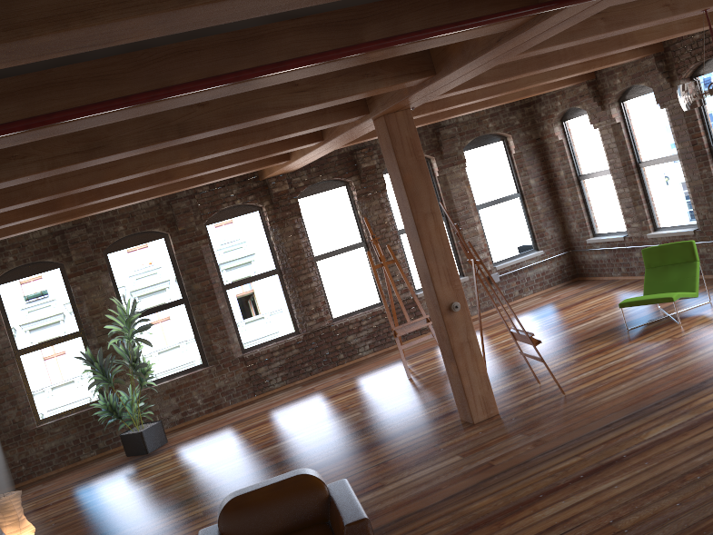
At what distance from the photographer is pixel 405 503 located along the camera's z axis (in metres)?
6.36

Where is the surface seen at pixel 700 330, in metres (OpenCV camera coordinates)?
(3.70, 0.67, 8.67)

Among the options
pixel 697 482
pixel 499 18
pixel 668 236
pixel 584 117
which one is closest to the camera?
pixel 499 18

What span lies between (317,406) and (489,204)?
16.5ft

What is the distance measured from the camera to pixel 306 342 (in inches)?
482

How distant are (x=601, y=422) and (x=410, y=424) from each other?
2.19 m

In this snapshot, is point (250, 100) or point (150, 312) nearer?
point (250, 100)

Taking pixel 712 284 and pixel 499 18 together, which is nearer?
pixel 499 18

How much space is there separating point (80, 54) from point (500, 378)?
6545 millimetres

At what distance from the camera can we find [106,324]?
11296mm

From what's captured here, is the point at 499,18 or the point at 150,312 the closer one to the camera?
the point at 499,18

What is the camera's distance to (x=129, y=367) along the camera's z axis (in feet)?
36.1

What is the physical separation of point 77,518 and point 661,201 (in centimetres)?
877

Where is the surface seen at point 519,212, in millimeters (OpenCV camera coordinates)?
(2775, -947, 13706)

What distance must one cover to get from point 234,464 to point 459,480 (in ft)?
10.6

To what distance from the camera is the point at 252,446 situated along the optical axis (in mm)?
9388

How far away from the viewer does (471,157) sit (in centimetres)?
1346

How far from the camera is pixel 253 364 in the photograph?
1197cm

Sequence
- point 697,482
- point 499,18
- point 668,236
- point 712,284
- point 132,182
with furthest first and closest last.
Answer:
point 668,236, point 712,284, point 132,182, point 697,482, point 499,18

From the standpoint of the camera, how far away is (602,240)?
12924 millimetres

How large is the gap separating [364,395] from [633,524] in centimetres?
548

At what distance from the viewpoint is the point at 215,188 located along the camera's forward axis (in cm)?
1179

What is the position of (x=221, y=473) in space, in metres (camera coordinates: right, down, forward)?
(-1.45, 2.20, 8.67)
